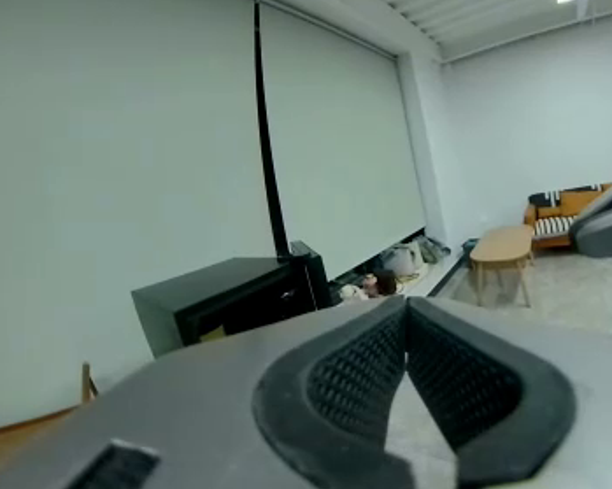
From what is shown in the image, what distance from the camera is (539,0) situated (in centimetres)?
123.3

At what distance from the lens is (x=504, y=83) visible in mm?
2232

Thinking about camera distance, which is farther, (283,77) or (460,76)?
(460,76)

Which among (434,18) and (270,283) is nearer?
(270,283)

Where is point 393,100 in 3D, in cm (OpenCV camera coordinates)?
(85.4, -149.7, 239.3)

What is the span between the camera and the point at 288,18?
1547mm

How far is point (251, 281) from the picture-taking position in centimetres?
70.9

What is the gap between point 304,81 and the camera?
1.699 m

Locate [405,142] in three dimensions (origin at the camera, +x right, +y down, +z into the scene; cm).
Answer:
(102.3, -106.3, 252.4)

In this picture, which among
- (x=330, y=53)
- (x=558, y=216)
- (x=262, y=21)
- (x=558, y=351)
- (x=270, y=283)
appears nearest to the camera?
(x=558, y=351)

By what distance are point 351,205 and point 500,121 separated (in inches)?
94.55

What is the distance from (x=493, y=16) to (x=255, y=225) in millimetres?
3317

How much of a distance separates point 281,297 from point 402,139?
230.9cm

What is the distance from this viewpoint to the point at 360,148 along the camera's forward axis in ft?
6.812

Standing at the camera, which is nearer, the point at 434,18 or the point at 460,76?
the point at 434,18

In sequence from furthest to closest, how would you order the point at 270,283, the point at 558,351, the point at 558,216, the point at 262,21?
the point at 558,216
the point at 262,21
the point at 270,283
the point at 558,351

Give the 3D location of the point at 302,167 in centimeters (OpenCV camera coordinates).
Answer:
(-3.8, -49.6, 173.1)

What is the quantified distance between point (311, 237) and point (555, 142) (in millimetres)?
3031

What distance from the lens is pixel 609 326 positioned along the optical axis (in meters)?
1.013

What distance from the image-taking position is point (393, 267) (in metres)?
2.167

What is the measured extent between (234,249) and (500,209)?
3.186 meters

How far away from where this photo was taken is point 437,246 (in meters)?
2.373

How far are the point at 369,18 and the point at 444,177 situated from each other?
1911 mm
